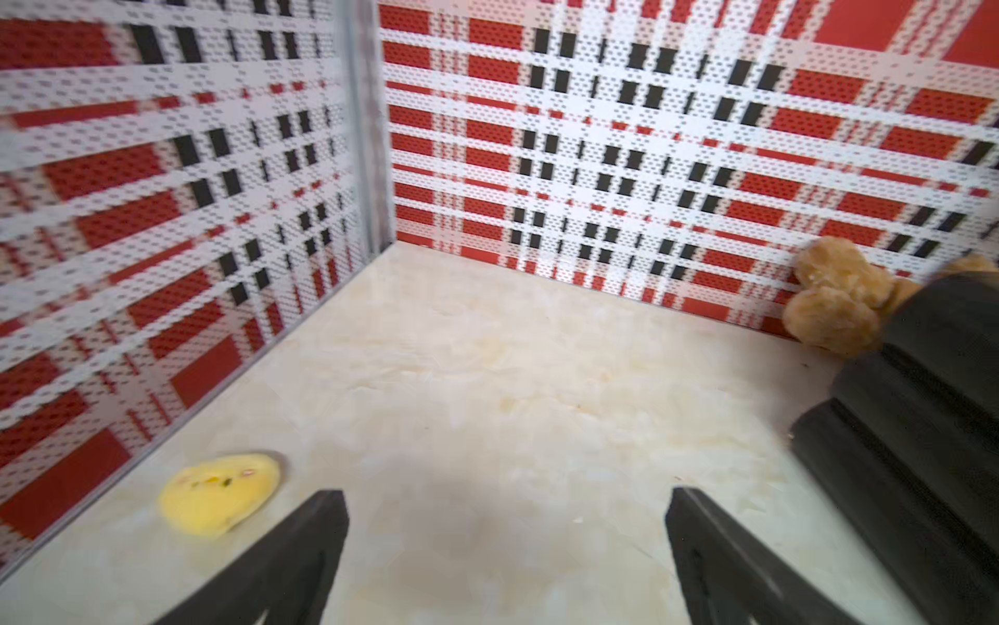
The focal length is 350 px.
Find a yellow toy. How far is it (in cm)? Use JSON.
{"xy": [216, 491], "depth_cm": 22.7}
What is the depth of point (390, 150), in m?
0.52
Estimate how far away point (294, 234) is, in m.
0.41
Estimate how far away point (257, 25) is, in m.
0.32
